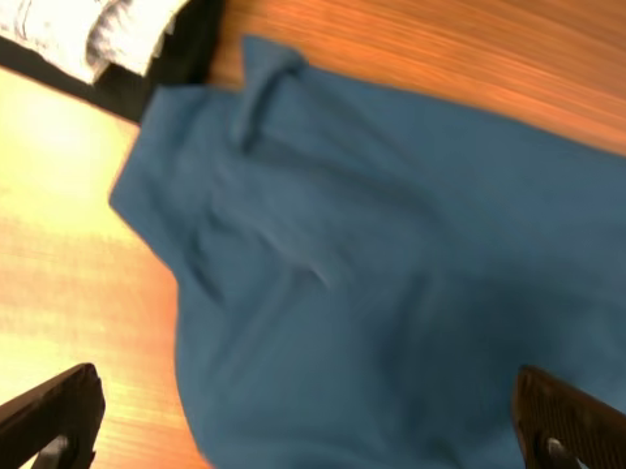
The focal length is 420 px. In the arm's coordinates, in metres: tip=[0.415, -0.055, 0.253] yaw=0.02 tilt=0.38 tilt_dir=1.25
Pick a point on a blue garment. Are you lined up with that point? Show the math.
Blue garment: pixel (408, 246)
Where the gripper would land: (267, 242)
Error right in the picture: about 0.126 m
Error up in the picture: about -0.005 m
Picture right, in the arm's axes = (cos(yaw), sin(yaw)) = (cos(0.02), sin(0.02)) = (1.000, 0.020)
Picture up, in the arm's axes = (-sin(yaw), cos(yaw)) = (-0.020, 1.000)
Move = error right * picture right + error up * picture up = 0.126 * (1.000, 0.020) + (-0.005) * (-0.020, 1.000) = (0.126, -0.002) m
Target = tip + move = (0.415, -0.055) + (0.126, -0.002) = (0.541, -0.057) m
Length of the move = sqrt(0.126^2 + (-0.002)^2) = 0.126 m
Lined up (within 0.02 m)? 0.126 >= 0.02, so no
